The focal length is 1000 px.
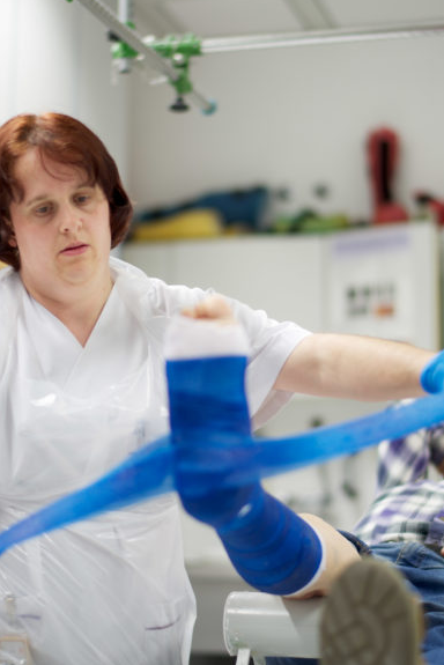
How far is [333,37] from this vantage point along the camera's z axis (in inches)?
85.7

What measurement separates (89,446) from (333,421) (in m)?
2.64

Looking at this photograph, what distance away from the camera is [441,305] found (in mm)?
3841

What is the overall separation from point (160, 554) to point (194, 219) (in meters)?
2.81

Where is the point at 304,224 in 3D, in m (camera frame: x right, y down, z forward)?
(0.34, -0.44, 4.06)

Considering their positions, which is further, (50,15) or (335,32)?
(50,15)

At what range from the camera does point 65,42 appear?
3484mm

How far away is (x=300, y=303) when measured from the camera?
3.97 m

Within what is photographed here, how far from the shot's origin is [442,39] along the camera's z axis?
4.17 m

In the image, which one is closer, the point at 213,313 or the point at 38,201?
the point at 213,313

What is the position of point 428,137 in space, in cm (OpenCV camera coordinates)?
(87, -82, 419)

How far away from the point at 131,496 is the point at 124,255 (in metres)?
3.17

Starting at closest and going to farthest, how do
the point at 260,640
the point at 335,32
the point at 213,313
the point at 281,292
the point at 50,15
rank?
the point at 213,313 < the point at 260,640 < the point at 335,32 < the point at 50,15 < the point at 281,292

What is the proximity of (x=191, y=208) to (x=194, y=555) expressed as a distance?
147 centimetres

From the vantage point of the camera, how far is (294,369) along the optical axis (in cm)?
147

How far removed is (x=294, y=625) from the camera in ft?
4.41

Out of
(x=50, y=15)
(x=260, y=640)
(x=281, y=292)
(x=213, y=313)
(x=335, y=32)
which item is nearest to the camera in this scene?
(x=213, y=313)

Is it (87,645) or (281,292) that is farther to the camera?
(281,292)

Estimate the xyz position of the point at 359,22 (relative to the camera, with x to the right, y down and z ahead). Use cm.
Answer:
(56, -127, 407)

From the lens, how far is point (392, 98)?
4243 mm

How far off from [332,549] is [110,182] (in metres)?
0.64

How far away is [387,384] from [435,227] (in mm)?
2633

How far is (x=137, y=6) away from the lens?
13.2 feet
